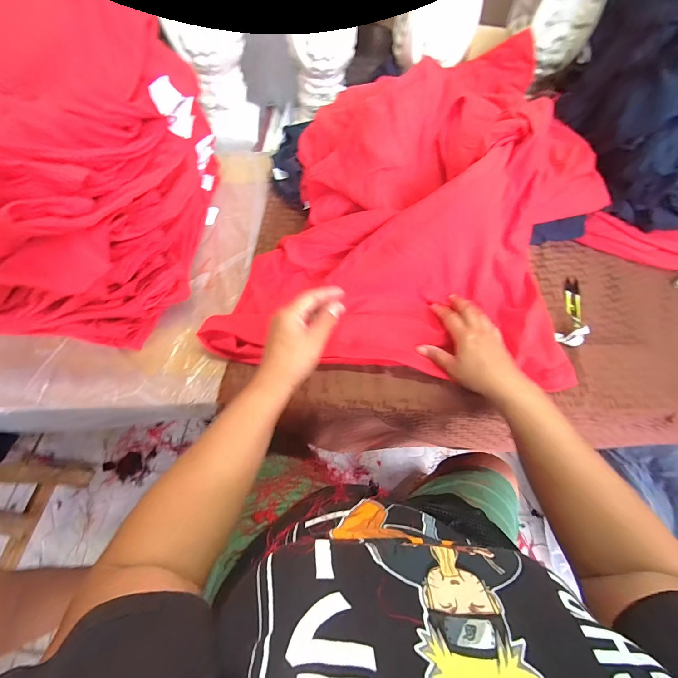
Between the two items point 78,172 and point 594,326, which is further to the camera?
point 594,326

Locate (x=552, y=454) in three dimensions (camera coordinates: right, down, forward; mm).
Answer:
(214, 116, 312)

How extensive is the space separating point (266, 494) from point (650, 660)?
0.399m

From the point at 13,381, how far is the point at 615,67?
910 mm

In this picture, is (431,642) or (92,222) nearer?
(431,642)

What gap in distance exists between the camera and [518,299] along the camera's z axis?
1.451ft

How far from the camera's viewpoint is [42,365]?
1.372ft

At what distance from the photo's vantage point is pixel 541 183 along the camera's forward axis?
1.451 ft

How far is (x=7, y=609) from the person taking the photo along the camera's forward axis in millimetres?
425

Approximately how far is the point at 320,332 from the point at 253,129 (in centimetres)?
60.0

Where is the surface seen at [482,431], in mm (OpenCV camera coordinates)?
(229, 148, 496)

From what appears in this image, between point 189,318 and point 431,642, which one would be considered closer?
point 431,642

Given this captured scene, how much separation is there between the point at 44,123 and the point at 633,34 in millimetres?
706

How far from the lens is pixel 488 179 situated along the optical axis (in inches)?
14.78

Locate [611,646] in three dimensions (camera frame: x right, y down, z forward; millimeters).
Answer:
(147, 166, 168)

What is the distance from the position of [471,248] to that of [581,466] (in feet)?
0.897

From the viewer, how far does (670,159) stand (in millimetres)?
413

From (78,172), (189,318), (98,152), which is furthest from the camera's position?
(189,318)

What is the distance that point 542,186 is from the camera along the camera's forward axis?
1.455 feet

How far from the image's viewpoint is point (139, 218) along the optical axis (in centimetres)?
34.0

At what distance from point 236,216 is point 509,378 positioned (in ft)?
1.574

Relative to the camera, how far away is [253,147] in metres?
0.656

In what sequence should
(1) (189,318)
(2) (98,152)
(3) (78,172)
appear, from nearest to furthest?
(3) (78,172) → (2) (98,152) → (1) (189,318)
